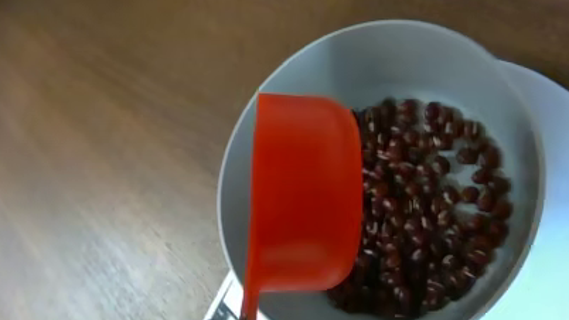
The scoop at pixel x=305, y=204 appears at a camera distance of 13 cm.
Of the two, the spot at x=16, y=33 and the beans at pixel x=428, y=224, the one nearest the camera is the beans at pixel x=428, y=224.
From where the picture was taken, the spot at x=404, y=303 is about 18 cm away.
